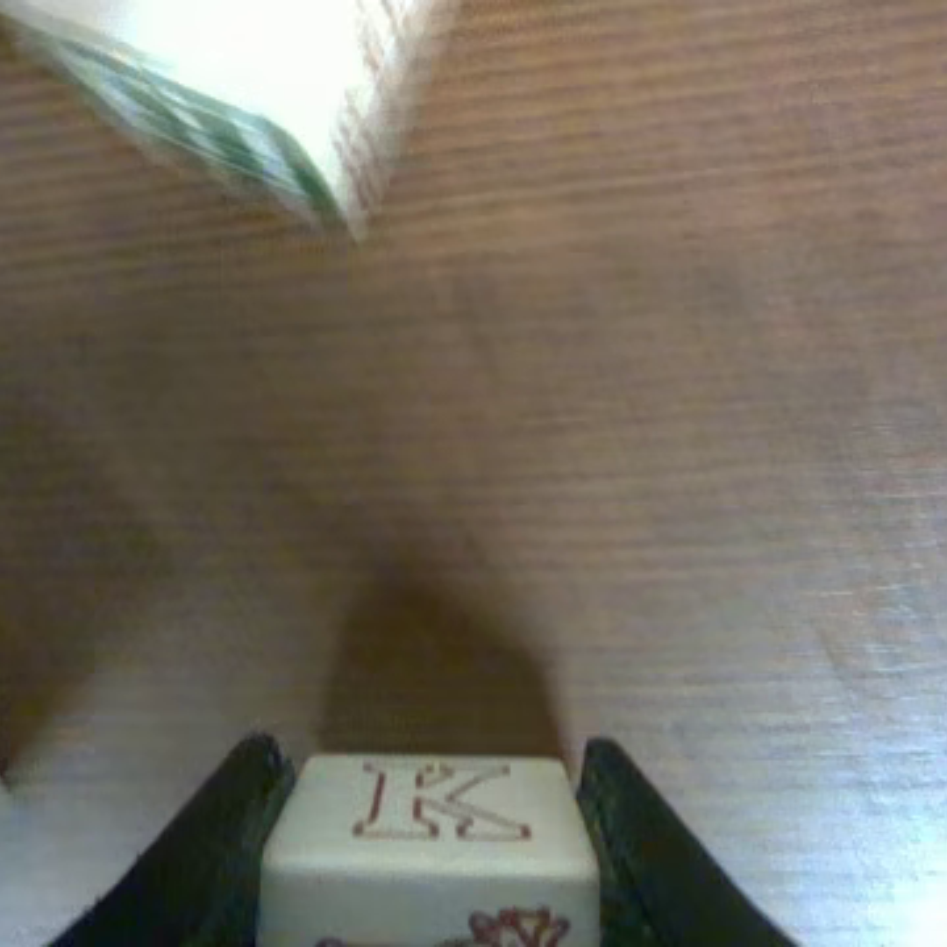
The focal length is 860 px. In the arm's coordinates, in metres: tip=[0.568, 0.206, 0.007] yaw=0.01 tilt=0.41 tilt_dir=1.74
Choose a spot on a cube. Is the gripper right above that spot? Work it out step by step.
Cube: at (427, 845)
Spot straight below the gripper: (422, 784)
Offset right in the image: about 0.001 m
Offset up in the image: about 0.002 m
Image right, in the arm's axes = (cos(yaw), sin(yaw)) = (cos(0.01), sin(0.01)) = (1.000, 0.010)
Image up, in the arm's axes = (-sin(yaw), cos(yaw)) = (-0.010, 1.000)
Move = offset right * image right + offset up * image up = 0.001 * (1.000, 0.010) + 0.002 * (-0.010, 1.000) = (0.001, 0.002) m
New position = tip + move = (0.568, 0.206) + (0.001, 0.002) = (0.569, 0.208) m
Distance to move = sqrt(0.001^2 + 0.002^2) = 0.002 m
Lined up (within 0.02 m)? 0.002 < 0.02, so yes
